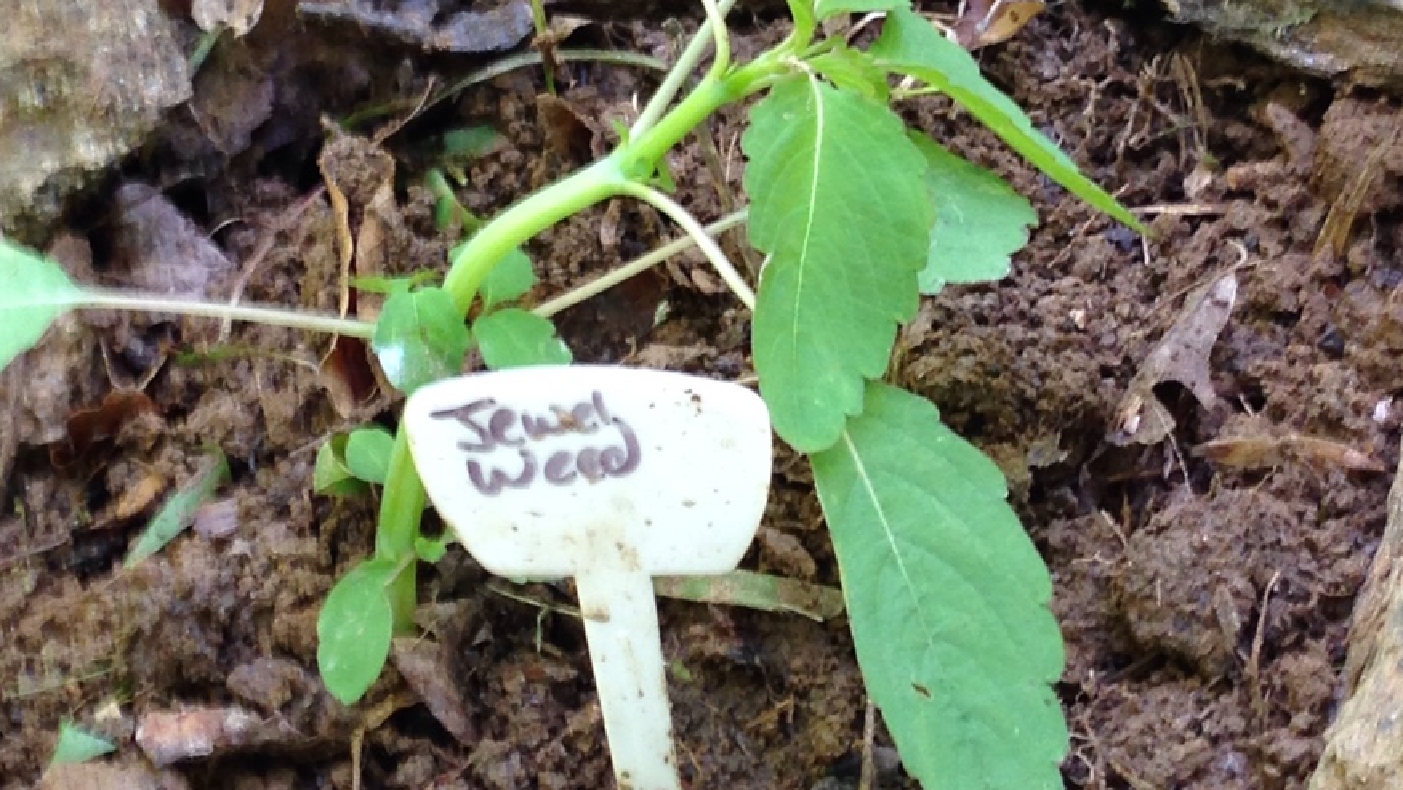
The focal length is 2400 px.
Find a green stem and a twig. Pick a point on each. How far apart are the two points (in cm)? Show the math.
Green stem: pixel (221, 310), depth ≈ 39.9 cm
Twig: pixel (13, 378), depth ≈ 44.2 cm
Gap in the image plane ≈ 4.9 cm
Depth gap = 44.2 - 39.9 = 4.3 cm
Straight-line distance = √(gap in the image plane² + depth gap²) = √(4.9² + 4.3²) = 6.5 cm
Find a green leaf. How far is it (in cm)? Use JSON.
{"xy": [948, 625], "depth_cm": 38.0}
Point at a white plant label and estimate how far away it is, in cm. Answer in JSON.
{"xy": [603, 536], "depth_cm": 37.4}
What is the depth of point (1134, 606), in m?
0.409
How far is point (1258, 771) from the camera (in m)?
0.395
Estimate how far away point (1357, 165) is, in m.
0.451
